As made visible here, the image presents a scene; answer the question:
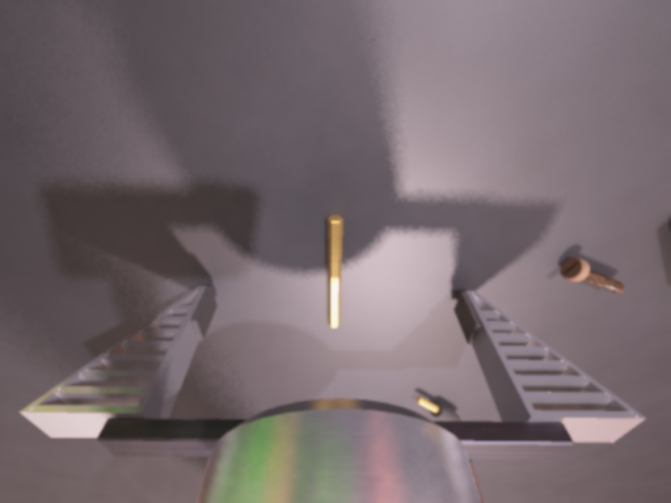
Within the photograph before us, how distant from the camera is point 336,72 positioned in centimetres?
8.6

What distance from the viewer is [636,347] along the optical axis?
0.539 ft

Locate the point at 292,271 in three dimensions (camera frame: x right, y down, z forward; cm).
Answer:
(-1.8, 0.9, 13.1)

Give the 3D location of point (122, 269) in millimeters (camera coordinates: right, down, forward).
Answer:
(-90, 7, 129)

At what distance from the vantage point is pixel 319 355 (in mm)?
168

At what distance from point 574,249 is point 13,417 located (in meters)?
0.346

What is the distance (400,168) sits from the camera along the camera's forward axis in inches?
4.05

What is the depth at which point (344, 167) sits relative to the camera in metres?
0.103

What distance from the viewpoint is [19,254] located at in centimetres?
12.5

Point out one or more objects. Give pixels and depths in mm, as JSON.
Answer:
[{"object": "bolt", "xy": [582, 271], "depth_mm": 119}, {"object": "plug", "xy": [439, 410], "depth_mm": 193}]

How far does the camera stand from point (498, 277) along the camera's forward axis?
133mm

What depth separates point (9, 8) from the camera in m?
0.077
